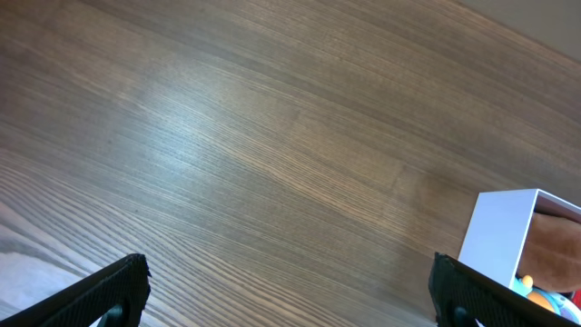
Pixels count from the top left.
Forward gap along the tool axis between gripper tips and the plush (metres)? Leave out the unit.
0.182

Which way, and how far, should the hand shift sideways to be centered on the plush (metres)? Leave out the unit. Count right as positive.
0.299

